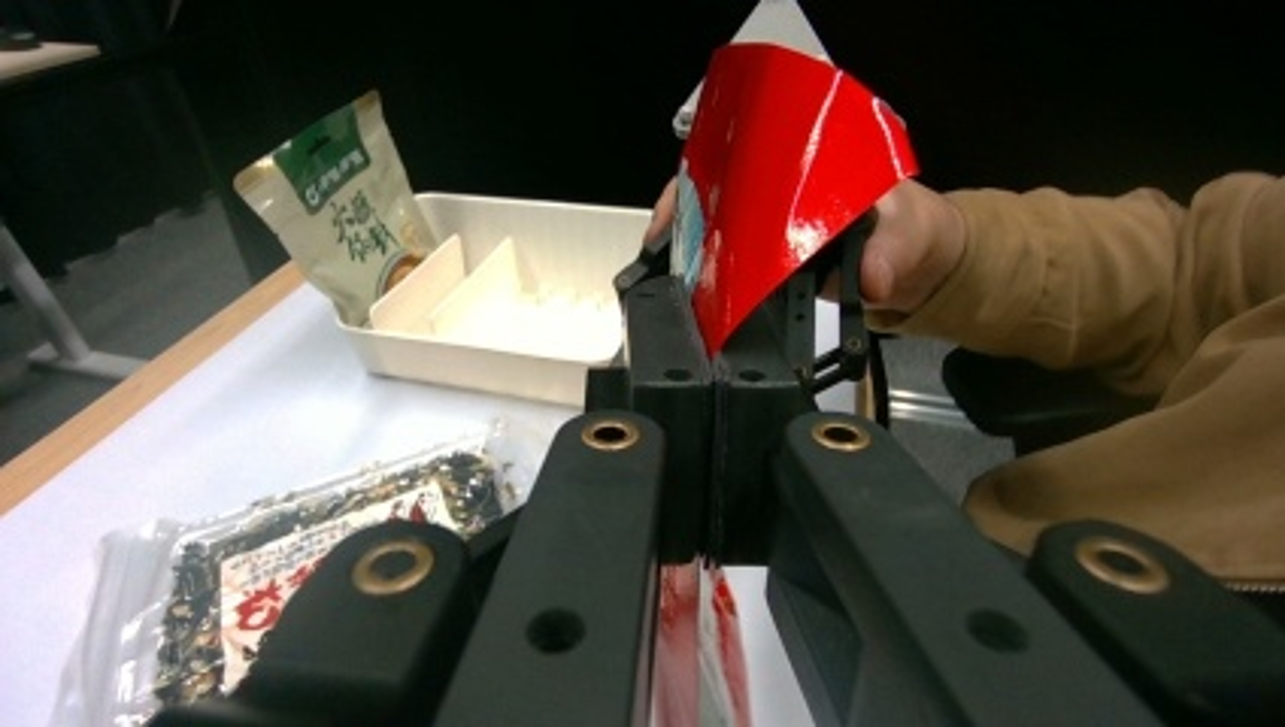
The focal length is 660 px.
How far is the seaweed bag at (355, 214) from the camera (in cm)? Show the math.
True size ≈ 12.4 cm
Edge pixels: (300, 132), (400, 280)
Size in the image = √((400 − 300)² + (280 − 132)²) = 179 px
Depth = focal length × true size / size in the image = 660 × 12.4 / 179 = 45.7 cm
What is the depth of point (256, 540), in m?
0.366
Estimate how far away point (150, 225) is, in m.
2.304
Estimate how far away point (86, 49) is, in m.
1.194
